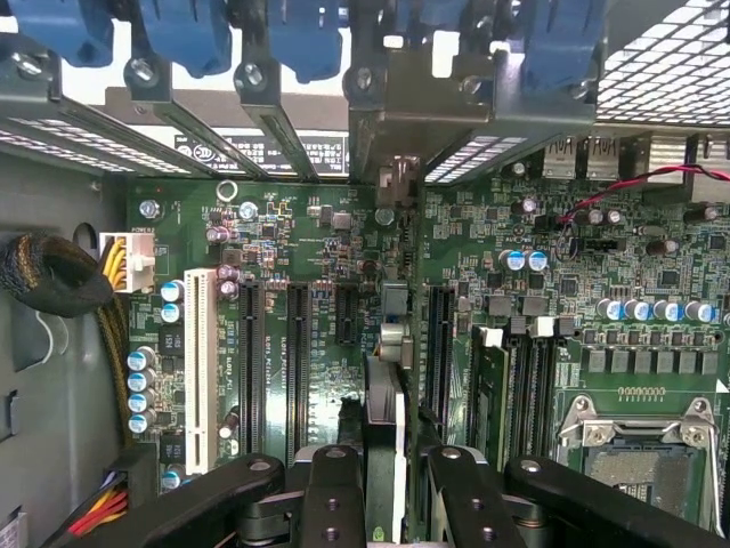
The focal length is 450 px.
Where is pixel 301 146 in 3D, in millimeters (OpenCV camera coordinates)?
(-17, -37, 126)

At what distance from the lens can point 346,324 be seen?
7.66 inches

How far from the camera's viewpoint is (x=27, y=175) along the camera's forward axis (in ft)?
0.464

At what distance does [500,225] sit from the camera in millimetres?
196

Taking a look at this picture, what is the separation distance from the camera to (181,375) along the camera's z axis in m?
0.196

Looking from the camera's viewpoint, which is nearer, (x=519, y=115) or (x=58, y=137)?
(x=519, y=115)

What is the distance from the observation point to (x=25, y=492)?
14.6cm

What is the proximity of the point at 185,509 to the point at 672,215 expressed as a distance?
0.217 metres

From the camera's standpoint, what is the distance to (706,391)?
8.05 inches

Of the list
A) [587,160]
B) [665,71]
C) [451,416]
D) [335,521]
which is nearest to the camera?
[335,521]

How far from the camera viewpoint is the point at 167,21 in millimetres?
69

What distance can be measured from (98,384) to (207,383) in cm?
4.4

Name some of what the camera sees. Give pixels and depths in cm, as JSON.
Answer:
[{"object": "gpu", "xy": [387, 400], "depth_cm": 14.1}, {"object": "motherboard", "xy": [570, 285], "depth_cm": 19.8}]

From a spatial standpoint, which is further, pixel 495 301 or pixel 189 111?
pixel 495 301

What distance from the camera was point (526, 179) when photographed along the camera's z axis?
0.633ft

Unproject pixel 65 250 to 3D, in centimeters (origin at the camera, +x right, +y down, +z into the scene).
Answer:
(-9.9, -1.0, 14.8)

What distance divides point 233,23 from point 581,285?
177mm

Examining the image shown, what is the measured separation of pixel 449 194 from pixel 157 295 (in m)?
0.133
